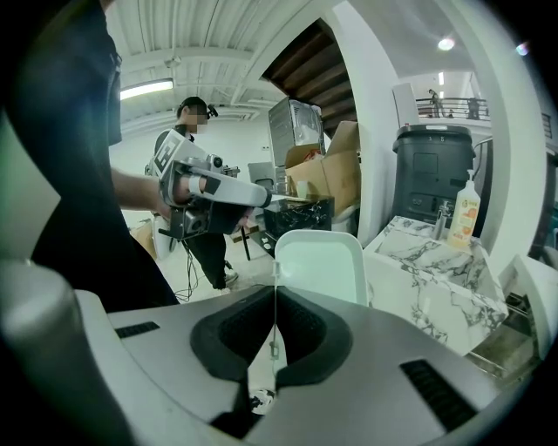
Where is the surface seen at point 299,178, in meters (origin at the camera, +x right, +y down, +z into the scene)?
(0.184, -0.377, 1.134)

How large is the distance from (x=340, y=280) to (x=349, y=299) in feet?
0.083

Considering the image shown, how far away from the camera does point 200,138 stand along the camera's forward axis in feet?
7.798

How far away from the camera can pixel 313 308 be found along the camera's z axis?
0.066 m

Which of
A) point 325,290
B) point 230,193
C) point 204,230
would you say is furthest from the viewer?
point 204,230

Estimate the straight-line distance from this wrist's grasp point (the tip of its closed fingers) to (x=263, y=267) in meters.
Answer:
1.562

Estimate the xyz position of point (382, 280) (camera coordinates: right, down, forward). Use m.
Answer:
(0.299, 0.175, 0.303)

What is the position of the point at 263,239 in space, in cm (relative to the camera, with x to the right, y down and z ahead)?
(-16.9, 21.1, 146.3)

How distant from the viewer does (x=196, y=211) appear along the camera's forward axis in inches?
7.38

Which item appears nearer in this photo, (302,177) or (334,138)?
(334,138)

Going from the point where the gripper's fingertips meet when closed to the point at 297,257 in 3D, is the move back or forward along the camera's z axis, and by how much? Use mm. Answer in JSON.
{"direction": "forward", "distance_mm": 24}

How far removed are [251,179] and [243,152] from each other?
2.216 ft

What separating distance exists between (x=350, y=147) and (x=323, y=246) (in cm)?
117.0

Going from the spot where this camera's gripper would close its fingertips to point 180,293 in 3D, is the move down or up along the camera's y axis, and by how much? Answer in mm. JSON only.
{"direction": "down", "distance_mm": 808}

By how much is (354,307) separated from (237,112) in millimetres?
3468

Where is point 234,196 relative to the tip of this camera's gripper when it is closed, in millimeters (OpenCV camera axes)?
(-47, -83, 50)

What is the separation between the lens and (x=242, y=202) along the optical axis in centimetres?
15.8

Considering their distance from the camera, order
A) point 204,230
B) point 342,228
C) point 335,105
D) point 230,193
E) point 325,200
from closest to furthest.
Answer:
point 230,193 → point 204,230 → point 325,200 → point 342,228 → point 335,105

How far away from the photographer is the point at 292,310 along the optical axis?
81mm

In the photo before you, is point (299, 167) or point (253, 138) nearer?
point (299, 167)

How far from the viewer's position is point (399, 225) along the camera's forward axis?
0.516 meters

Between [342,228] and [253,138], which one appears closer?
[342,228]

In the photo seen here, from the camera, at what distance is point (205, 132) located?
2.391m

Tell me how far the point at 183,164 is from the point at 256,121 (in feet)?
11.955

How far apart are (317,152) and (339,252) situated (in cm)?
130.3

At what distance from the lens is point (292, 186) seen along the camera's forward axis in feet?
4.083

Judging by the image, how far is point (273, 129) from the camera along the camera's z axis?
5.362 feet
